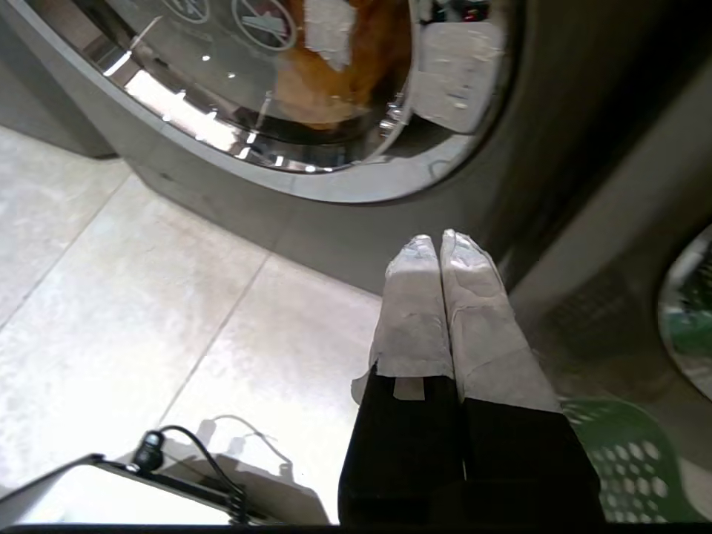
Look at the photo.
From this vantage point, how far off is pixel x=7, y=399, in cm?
Its depth is about 96 centimeters.
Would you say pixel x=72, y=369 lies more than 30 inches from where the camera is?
yes
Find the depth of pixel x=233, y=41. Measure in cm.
49 centimeters from the camera.
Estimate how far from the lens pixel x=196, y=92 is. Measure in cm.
Around 62 centimeters.
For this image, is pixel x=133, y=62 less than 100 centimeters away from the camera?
yes
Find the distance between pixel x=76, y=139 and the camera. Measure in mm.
It's roughly 1060 millimeters from the lens.
